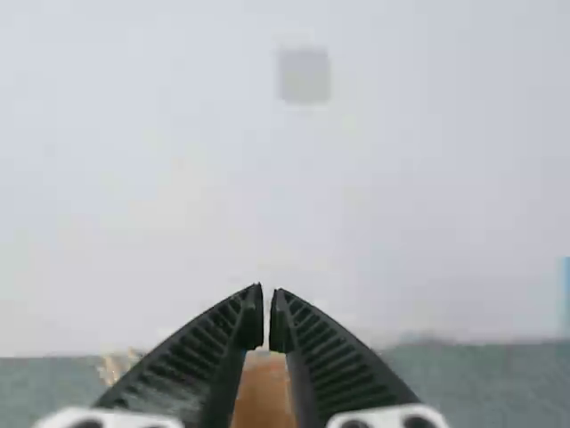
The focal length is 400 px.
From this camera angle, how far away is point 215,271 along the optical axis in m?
0.550

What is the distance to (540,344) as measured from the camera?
0.470 metres

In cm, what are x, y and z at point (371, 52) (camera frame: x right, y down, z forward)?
(8.2, -16.9, 42.1)

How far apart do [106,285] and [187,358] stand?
1.774 ft

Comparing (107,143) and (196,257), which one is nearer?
(107,143)

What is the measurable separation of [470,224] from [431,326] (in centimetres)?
14.8

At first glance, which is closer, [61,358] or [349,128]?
[349,128]

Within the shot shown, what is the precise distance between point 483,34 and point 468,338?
1.143ft

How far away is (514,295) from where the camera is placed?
0.529 meters

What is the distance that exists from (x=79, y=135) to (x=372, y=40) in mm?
354

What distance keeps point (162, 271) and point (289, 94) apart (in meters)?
0.297

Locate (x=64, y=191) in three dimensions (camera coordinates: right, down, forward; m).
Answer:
(-0.291, -0.029, 0.514)

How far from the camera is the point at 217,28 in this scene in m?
0.426

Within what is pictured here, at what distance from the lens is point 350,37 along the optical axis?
416 mm

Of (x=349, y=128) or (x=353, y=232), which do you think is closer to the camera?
(x=349, y=128)

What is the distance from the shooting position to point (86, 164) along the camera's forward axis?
49.7 cm

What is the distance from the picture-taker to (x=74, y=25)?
43.2cm

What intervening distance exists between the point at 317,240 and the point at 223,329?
418 mm

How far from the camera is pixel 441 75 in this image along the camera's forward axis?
16.68 inches

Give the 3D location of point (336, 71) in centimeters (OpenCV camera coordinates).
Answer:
(4.6, -15.3, 43.3)

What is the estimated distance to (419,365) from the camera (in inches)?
18.50
